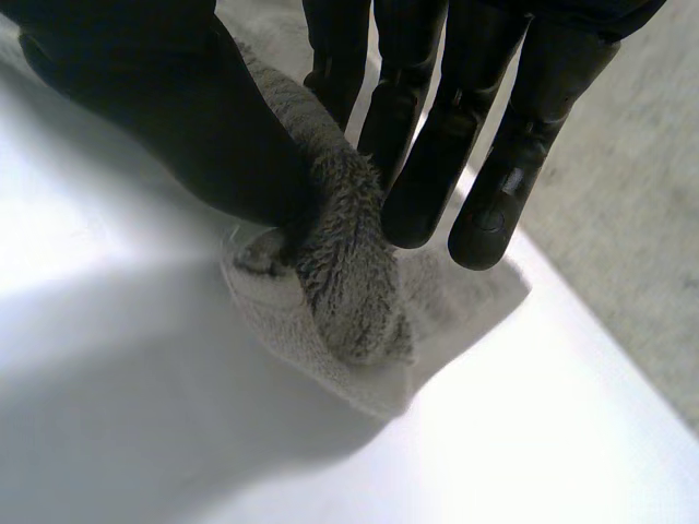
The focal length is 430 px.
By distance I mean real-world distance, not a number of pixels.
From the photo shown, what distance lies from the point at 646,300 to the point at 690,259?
6.6 centimetres

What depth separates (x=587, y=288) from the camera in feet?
1.812

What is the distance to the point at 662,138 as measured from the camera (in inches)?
19.22

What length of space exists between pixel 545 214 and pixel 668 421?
284mm

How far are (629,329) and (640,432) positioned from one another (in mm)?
130

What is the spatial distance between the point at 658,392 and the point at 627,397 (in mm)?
84

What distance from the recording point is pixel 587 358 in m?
0.467

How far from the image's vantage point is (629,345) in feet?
1.744

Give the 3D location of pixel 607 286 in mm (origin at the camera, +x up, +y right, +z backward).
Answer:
(-36, 331, -539)

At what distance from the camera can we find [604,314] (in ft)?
1.784

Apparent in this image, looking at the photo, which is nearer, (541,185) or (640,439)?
(640,439)

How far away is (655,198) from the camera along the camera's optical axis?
499 millimetres

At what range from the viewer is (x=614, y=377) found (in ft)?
1.582

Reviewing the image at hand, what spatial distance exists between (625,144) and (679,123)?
0.054 meters

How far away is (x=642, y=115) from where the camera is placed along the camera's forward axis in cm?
49.6

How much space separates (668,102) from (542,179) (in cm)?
15.4

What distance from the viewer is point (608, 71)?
0.510 m

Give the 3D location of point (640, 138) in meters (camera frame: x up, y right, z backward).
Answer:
(0.141, 0.346, -0.500)

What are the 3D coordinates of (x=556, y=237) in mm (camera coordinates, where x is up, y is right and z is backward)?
(28, 278, -566)
